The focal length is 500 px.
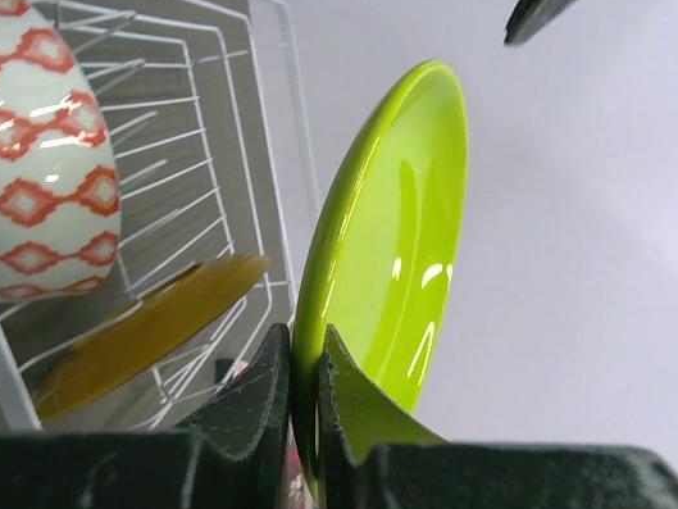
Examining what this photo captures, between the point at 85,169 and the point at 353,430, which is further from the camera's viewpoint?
the point at 85,169

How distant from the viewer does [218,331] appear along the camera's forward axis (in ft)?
1.734

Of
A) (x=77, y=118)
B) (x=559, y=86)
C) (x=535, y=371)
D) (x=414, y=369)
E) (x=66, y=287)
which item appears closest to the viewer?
(x=77, y=118)

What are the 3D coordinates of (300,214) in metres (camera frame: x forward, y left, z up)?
(0.769, 0.060, 0.060)

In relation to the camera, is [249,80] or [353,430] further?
[249,80]

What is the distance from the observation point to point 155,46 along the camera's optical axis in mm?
449

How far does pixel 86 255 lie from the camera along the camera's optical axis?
170 mm

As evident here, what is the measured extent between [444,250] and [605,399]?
2.136 ft

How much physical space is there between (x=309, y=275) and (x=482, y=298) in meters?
0.671

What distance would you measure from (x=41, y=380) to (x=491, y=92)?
0.618 metres

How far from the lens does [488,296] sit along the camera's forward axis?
29.42 inches

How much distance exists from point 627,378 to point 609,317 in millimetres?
100

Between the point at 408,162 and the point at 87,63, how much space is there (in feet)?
0.887

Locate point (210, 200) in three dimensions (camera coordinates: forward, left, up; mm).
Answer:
(543, 140, 59)

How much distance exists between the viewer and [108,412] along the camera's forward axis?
347mm

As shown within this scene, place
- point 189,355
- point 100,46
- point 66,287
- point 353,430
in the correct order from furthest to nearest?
point 189,355, point 100,46, point 66,287, point 353,430

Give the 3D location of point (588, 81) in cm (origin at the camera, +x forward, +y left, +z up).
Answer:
(65.6, -32.0, 22.2)

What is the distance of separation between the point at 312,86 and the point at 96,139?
59.9cm

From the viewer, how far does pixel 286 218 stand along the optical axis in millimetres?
775

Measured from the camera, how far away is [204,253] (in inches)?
20.29

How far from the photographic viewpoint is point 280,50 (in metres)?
0.716

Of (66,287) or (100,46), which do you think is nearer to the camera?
(66,287)

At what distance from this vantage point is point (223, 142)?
0.588 meters
